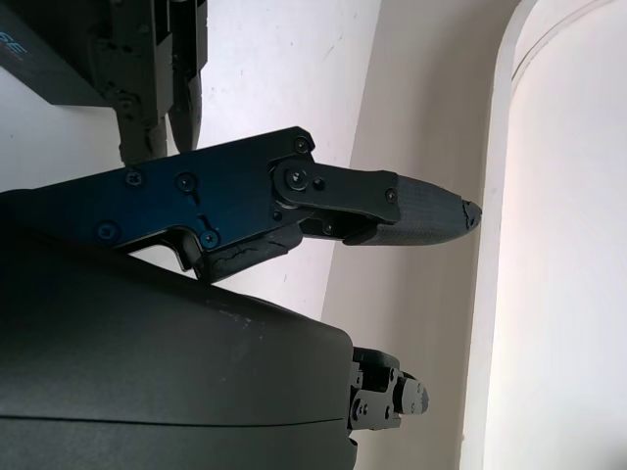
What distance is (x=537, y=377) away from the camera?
514mm

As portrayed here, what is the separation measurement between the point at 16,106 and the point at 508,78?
0.54 m

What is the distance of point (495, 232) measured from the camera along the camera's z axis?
0.47 m

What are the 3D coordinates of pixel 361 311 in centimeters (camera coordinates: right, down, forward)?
(5.6, 10.5, 53.6)

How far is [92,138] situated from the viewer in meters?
0.22

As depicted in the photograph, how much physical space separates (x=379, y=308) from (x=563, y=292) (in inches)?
10.15

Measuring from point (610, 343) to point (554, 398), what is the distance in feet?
0.34

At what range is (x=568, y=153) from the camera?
57.4 centimetres

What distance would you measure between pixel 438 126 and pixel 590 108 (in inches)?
9.27

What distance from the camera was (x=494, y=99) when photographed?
0.51 meters

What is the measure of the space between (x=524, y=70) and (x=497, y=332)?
412 mm

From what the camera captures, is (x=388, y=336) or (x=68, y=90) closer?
(x=68, y=90)

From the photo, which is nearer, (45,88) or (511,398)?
(45,88)

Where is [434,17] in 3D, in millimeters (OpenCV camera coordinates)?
(185, -359, 626)

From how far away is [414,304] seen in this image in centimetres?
52.7

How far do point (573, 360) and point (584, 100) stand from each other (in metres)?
0.39

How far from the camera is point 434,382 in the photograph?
50.4 centimetres

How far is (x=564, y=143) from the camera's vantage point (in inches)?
22.76

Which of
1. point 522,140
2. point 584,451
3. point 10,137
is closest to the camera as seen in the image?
point 10,137

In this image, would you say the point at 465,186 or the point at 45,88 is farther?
the point at 465,186

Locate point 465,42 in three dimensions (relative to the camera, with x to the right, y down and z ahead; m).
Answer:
(0.229, -0.308, 0.609)

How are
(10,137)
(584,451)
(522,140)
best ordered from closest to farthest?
(10,137) < (584,451) < (522,140)

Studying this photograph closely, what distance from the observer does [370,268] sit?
54.7 cm
